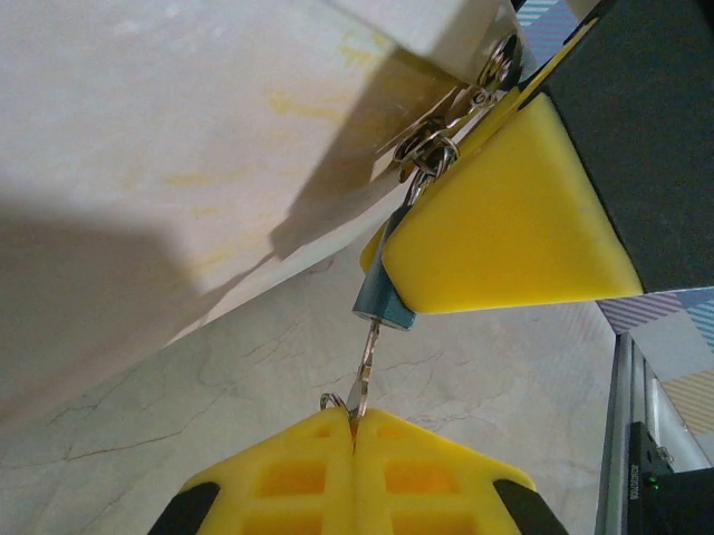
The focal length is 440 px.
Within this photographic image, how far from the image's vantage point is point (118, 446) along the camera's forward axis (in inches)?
4.72

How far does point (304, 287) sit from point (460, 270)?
12.7 centimetres

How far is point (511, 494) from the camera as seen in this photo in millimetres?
60

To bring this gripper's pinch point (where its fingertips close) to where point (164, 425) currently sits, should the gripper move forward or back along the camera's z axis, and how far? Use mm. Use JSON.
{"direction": "forward", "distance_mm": 38}

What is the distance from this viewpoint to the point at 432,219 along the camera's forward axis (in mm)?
80

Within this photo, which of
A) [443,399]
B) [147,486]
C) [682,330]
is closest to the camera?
[147,486]

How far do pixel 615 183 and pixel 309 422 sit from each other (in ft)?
0.22

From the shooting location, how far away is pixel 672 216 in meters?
0.06

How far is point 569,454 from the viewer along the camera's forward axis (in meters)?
0.31

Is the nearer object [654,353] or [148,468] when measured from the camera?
[148,468]

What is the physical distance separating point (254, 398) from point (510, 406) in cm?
19.3

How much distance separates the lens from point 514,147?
0.07 metres

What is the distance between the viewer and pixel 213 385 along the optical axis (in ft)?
0.48

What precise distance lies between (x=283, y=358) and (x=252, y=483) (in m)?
0.11

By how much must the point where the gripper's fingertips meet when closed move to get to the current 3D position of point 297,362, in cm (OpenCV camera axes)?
(-2.2, 0.3, 8.5)

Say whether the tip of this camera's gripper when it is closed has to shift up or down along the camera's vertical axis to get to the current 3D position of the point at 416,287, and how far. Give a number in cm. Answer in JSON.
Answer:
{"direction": "up", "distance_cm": 3.2}

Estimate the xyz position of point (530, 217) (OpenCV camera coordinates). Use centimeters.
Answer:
(2.9, -0.8, 7.1)

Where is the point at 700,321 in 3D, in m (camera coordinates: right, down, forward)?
(0.466, 0.070, 0.578)

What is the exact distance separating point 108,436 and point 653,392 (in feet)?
2.14

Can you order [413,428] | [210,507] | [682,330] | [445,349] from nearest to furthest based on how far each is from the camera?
1. [210,507]
2. [413,428]
3. [445,349]
4. [682,330]

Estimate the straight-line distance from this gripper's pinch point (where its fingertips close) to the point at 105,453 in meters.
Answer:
0.07

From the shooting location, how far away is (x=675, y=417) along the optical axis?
58.3 centimetres

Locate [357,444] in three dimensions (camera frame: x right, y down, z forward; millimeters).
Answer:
(1, 30, 75)

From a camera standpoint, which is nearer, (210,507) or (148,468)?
(210,507)

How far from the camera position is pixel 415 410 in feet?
0.71

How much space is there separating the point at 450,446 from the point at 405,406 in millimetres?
144

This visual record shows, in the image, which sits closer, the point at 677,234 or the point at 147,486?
the point at 677,234
